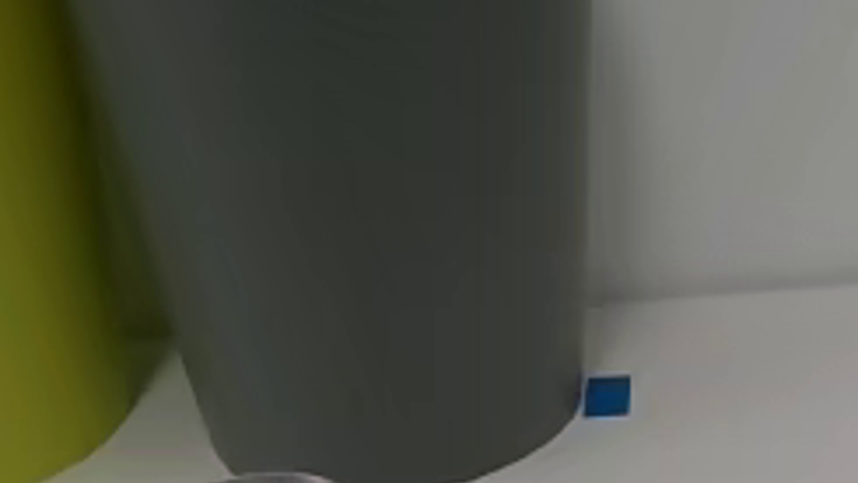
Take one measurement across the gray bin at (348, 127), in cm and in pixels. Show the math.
Actual size ≈ 16.2 cm
Edge pixels: (127, 161), (585, 146)
Apparent size = √((585 - 127)² + (161 - 146)²) = 458 px
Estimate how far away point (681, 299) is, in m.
0.666
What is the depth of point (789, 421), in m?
0.546
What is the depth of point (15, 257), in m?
0.514
